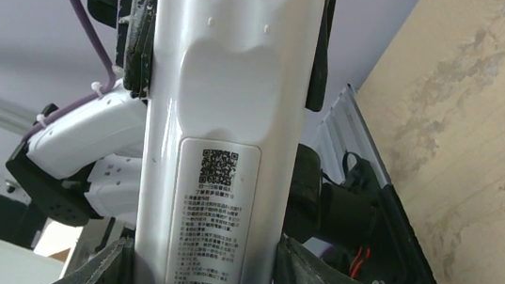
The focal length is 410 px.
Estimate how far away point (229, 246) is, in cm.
12.3
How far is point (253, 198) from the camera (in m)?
0.121
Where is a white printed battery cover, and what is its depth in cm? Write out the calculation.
Position in the image: (218, 164)
Opposite edges: (173, 217), (248, 229)
Span in the image = sqrt((248 - 173)^2 + (229 - 217)^2) = 76 px
Physical span: about 2.3 cm
Depth = focal length * physical span / span in the image = 410 * 2.3 / 76 = 12.4 cm
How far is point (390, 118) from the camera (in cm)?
51.4
